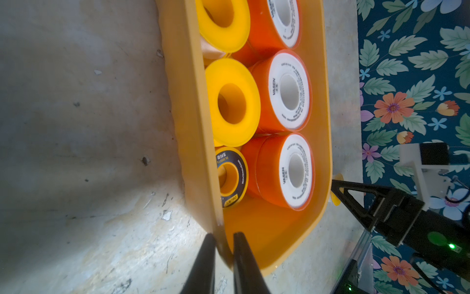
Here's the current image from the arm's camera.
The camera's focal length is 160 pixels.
- How much should the end effector move right or left, up or down, and forward or back to get to the spool at pixel (232, 89), in cm? No need to be exact.
= right 0 / up 7 / forward 6
